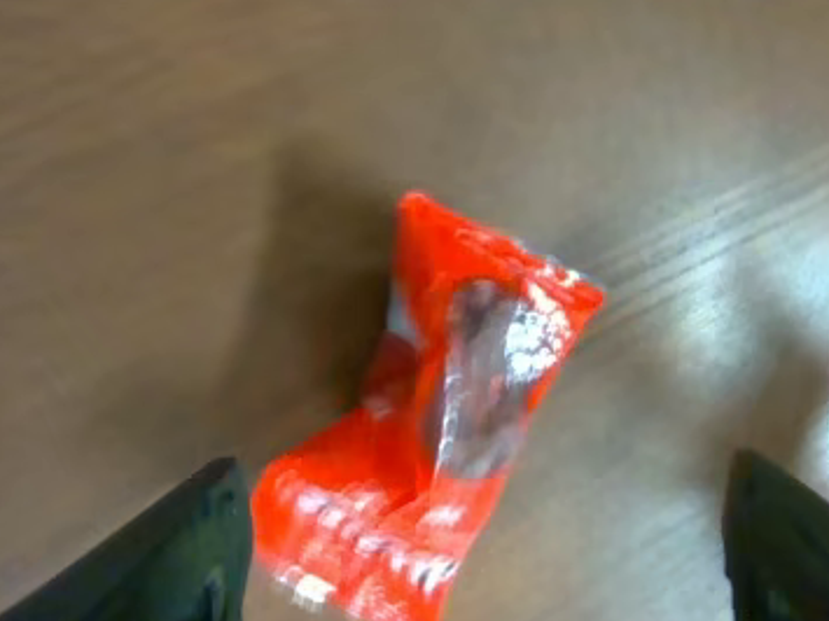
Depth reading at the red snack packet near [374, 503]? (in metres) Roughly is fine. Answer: 0.27
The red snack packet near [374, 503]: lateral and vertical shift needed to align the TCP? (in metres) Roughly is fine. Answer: 0.04 left and 0.14 down
